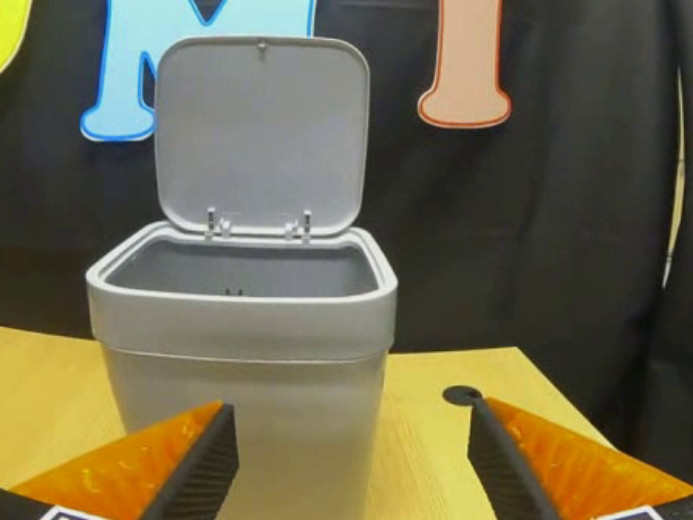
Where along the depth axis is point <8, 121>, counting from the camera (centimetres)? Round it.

58 centimeters

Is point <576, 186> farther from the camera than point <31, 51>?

yes

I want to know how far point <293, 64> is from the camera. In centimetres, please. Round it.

38 centimeters

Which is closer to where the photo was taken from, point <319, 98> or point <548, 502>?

point <548, 502>

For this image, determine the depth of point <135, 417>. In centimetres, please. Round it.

28 centimeters

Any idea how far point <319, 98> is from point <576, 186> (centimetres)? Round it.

52 centimeters

